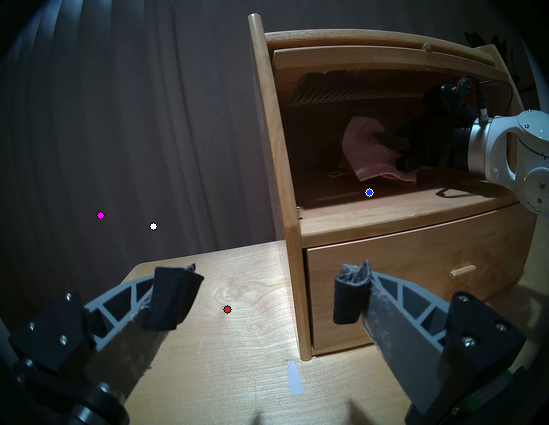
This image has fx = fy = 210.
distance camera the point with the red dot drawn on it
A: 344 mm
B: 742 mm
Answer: A: 344 mm
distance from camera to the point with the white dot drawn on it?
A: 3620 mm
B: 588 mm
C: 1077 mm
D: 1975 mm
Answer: C: 1077 mm
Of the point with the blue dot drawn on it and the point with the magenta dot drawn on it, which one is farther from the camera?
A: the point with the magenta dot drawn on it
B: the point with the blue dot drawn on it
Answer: A: the point with the magenta dot drawn on it
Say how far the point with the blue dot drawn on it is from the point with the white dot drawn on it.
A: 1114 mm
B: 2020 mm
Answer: A: 1114 mm
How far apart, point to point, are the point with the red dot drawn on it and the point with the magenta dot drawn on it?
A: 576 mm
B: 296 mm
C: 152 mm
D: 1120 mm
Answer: D: 1120 mm
